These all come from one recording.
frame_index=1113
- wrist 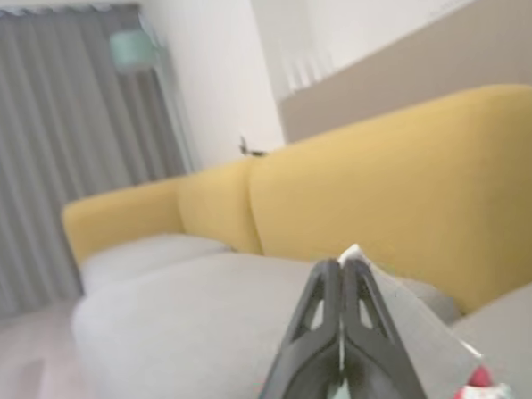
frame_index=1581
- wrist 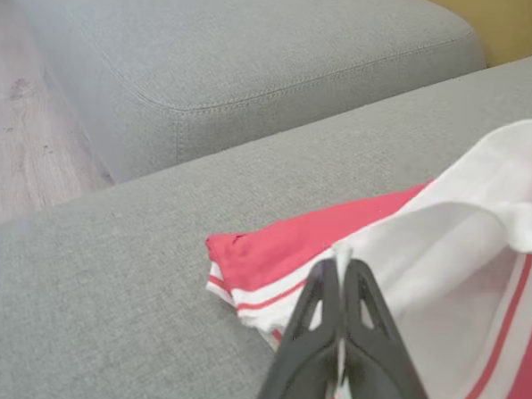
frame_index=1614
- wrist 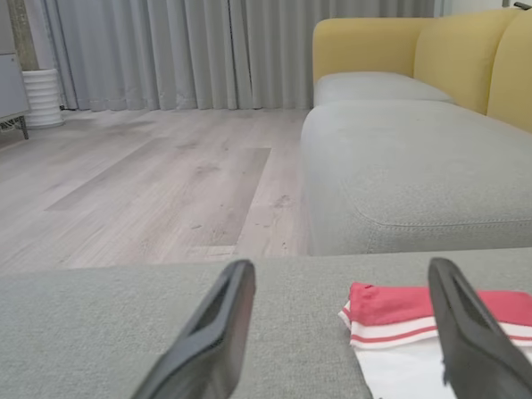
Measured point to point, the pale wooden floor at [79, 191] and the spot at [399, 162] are 1.48 meters apart.
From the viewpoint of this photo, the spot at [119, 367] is 0.28 meters away.
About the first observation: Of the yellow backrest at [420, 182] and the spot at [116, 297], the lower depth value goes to the yellow backrest at [420, 182].
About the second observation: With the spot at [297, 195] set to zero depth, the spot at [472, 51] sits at 0.38 meters.
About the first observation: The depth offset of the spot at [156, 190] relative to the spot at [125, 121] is -0.78 meters.
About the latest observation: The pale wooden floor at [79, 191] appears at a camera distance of 1.87 meters.
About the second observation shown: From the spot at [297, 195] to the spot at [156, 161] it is 0.28 meters.
